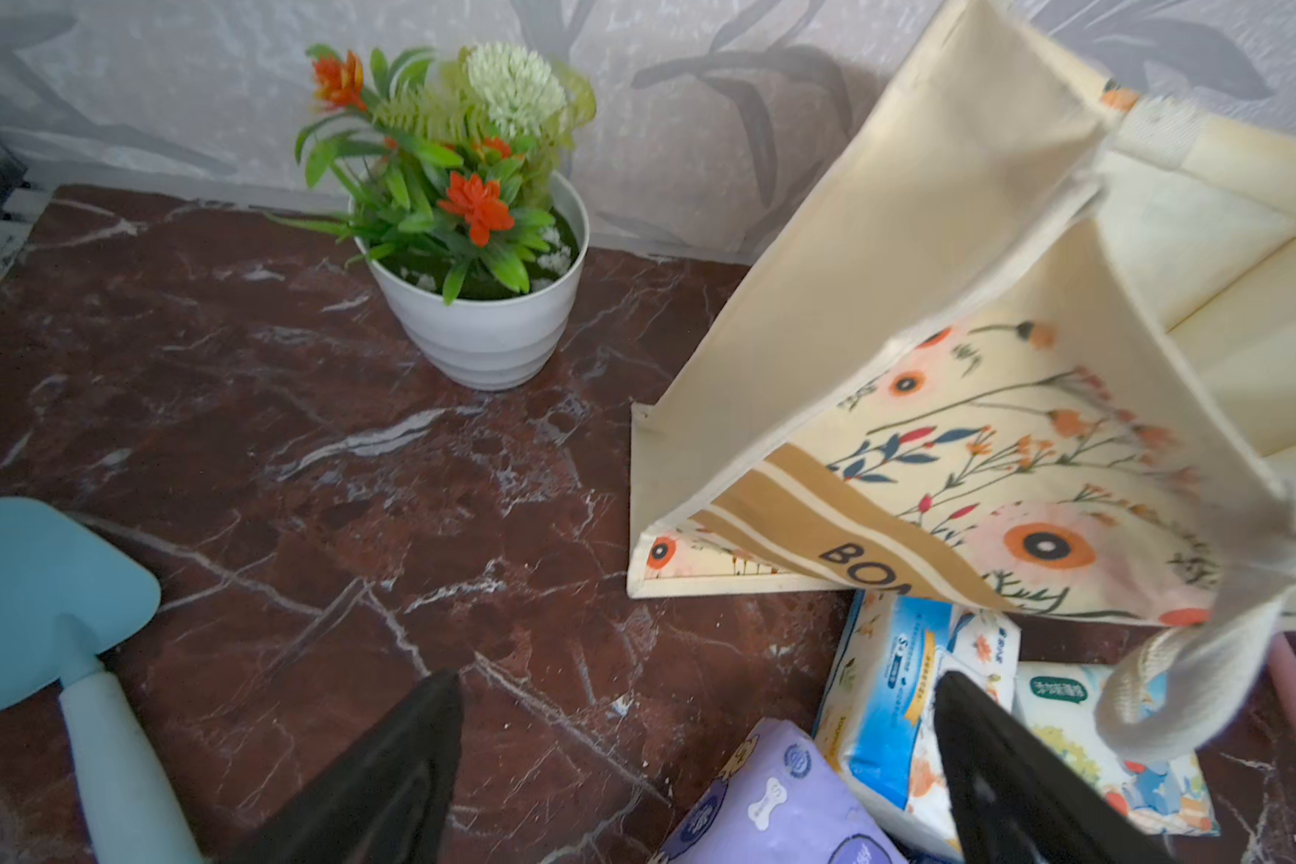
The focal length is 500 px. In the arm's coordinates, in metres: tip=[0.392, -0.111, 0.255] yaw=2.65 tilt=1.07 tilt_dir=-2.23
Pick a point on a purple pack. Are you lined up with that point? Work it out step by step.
Purple pack: pixel (777, 810)
Going straight down, the gripper lands at: (582, 740)
Gap right in the picture ≈ 0.095 m
Gap up in the picture ≈ -0.029 m
Picture right, in the arm's axes = (cos(yaw), sin(yaw)) = (cos(2.65), sin(2.65)) = (-0.882, 0.472)
Picture up, in the arm's axes = (-sin(yaw), cos(yaw)) = (-0.472, -0.882)
Move = gap right · picture right + gap up · picture up = 0.095 · (-0.882, 0.472) + (-0.029) · (-0.472, -0.882) = (-0.070, 0.070) m
Goal = tip + move = (0.392, -0.111) + (-0.070, 0.070) = (0.322, -0.041) m
Distance to move = √((-0.070)² + 0.070²) = 0.099 m
Lined up (within 0.02 m)? 0.099 ≥ 0.02, so no
